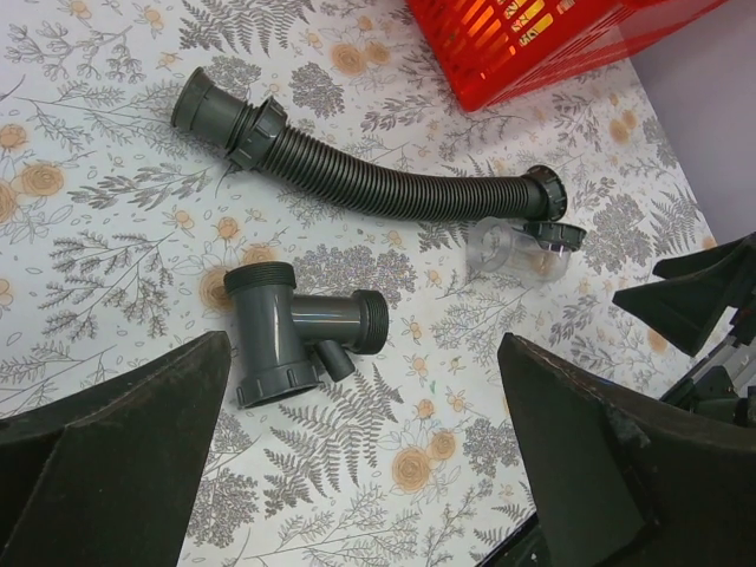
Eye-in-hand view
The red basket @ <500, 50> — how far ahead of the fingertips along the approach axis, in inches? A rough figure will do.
16 in in the pointing direction.

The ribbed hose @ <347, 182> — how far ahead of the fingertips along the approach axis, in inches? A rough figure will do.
10 in in the pointing direction.

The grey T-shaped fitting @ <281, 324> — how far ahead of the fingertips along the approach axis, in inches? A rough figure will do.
5 in in the pointing direction.

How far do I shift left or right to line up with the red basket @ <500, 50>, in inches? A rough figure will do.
Approximately 5 in right.

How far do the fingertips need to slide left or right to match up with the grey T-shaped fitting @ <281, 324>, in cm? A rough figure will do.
7 cm left, approximately.

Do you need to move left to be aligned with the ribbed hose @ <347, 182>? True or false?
True

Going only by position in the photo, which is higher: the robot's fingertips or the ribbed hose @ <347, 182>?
The ribbed hose @ <347, 182> is higher in the photo.

